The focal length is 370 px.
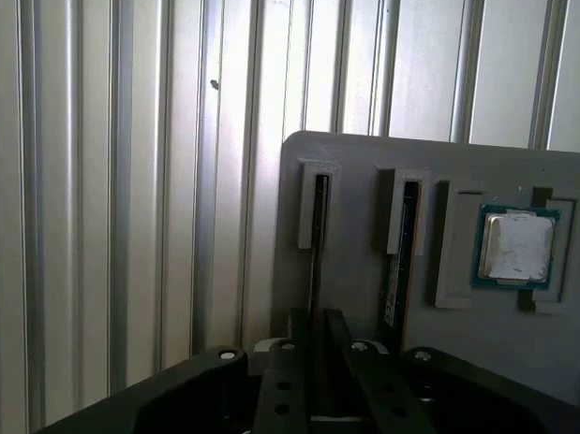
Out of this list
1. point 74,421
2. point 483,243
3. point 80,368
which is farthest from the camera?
point 80,368

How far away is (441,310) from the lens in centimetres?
17.4

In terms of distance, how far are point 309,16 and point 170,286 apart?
0.141 m

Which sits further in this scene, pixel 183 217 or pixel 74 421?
pixel 183 217

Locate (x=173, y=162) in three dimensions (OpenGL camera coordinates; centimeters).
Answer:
(-5.4, 2.5, -17.1)

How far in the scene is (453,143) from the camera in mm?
167

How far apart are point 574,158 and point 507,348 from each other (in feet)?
0.311

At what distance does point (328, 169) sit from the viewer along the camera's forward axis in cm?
15.7

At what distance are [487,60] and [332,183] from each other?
0.095m

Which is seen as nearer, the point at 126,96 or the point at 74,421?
the point at 74,421

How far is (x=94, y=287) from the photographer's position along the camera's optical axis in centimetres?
17.7

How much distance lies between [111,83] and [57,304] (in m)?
0.108

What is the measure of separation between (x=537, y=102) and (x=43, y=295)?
0.253 metres

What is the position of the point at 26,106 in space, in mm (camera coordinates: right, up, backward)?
(-119, 50, -167)

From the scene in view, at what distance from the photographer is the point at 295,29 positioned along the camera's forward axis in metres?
0.167

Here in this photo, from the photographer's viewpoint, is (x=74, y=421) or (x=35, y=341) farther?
(x=35, y=341)

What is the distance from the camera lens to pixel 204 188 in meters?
0.173

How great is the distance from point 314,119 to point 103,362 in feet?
0.515

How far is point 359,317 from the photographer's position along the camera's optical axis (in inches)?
6.80

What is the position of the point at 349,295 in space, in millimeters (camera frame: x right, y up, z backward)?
(27, -36, -172)

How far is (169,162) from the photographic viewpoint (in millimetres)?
171

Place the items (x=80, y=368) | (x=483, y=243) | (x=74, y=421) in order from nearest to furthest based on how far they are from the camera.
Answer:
1. (x=74, y=421)
2. (x=483, y=243)
3. (x=80, y=368)

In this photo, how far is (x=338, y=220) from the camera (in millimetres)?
168
